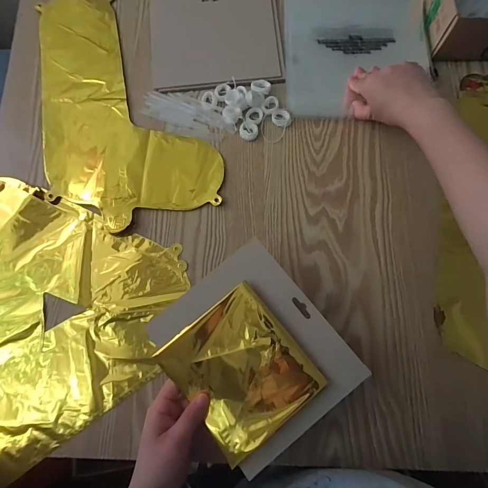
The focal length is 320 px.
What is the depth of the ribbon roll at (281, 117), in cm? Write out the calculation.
Opposite edges: (271, 118), (291, 118)
True size: about 2.9 cm
Apparent size = 291 - 271 = 20 px
Depth = focal length * true size / apparent size = 320 * 2.9 / 20 = 46.4 cm
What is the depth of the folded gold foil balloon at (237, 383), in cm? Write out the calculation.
Opposite edges: (195, 320), (281, 426)
True size: about 14.8 cm
Apparent size = sqrt((281 - 195)^2 + (426 - 320)^2) = 136 px
Depth = focal length * true size / apparent size = 320 * 14.8 / 136 = 34.8 cm
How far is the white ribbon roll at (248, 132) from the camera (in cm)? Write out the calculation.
Opposite edges: (248, 121), (248, 141)
True size: about 2.9 cm
Apparent size = 141 - 121 = 20 px
Depth = focal length * true size / apparent size = 320 * 2.9 / 20 = 46.4 cm
